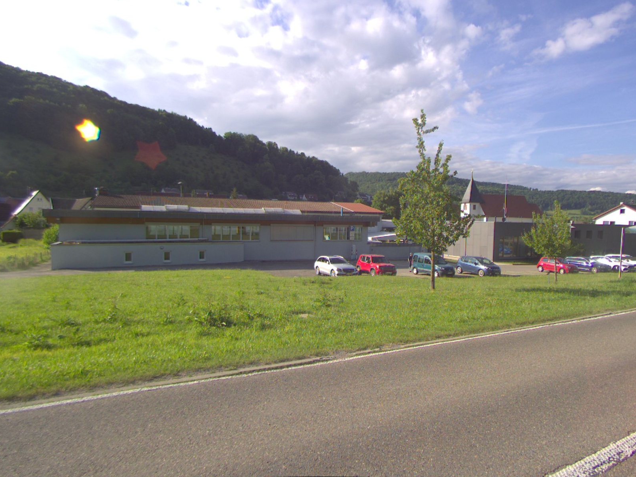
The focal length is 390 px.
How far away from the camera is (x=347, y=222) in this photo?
146 ft

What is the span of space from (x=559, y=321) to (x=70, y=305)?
1160 centimetres

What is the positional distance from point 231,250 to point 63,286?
2285 centimetres

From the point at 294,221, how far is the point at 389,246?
13.0m

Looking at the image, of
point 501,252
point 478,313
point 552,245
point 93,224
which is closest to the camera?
point 478,313

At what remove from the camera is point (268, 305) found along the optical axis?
989cm

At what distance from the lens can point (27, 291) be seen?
1453 cm

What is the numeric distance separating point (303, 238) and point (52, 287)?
94.7 feet

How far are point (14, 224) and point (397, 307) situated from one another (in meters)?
89.8

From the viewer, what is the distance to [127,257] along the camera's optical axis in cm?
3434

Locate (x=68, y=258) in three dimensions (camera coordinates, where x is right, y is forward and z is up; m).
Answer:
(-20.28, 32.20, -1.59)

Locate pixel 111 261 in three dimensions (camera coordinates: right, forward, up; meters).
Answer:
(-17.60, 33.67, -1.92)

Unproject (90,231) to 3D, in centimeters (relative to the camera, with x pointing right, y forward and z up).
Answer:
(-2027, 3516, 60)

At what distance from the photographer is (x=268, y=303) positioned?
10.1 metres

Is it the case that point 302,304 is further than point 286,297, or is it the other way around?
point 286,297

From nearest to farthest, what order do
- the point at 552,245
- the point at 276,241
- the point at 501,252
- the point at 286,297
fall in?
1. the point at 286,297
2. the point at 552,245
3. the point at 276,241
4. the point at 501,252

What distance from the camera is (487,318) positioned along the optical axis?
7.69m

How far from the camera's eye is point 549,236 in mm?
21209

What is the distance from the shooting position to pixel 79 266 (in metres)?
31.1

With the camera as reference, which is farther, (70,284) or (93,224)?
(93,224)

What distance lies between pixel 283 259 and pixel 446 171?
2498 centimetres

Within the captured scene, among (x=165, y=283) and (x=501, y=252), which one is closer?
(x=165, y=283)

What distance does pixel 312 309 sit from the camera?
9.62 m
